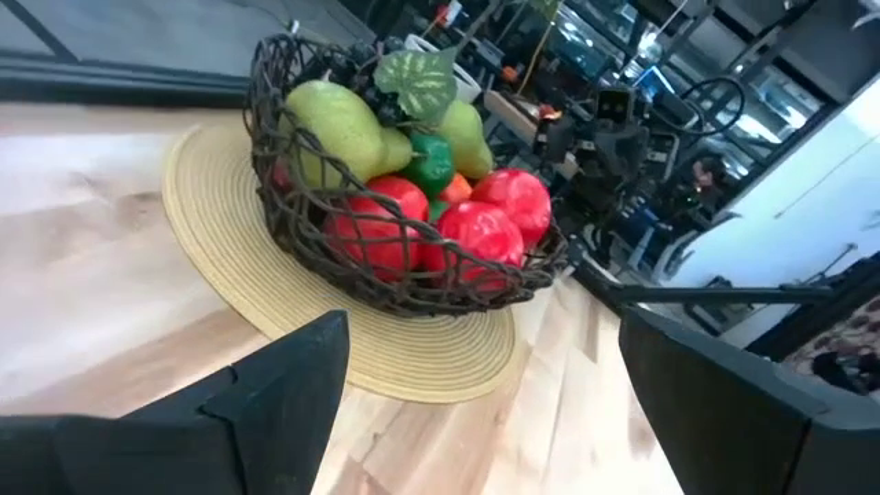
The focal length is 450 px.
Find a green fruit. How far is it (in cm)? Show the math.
Position in the image: (399, 146)
Endpoints: (393, 171), (397, 131)
Apparent span = sqrt((397 - 393)**2 + (171 - 131)**2) = 40 px
Actual span ~ 2.8 cm
Depth = focal length * actual span / apparent span = 450 * 2.8 / 40 = 31.5 cm
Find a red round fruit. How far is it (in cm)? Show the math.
Position in the image: (512, 187)
Endpoints: (490, 176), (548, 227)
Apparent span = sqrt((548 - 490)**2 + (227 - 176)**2) = 77 px
Actual span ~ 7.3 cm
Depth = focal length * actual span / apparent span = 450 * 7.3 / 77 = 42.7 cm
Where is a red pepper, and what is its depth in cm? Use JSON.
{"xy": [475, 224], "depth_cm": 33.8}
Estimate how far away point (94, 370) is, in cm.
20.8
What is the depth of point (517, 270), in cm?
30.0
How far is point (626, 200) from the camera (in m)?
0.684
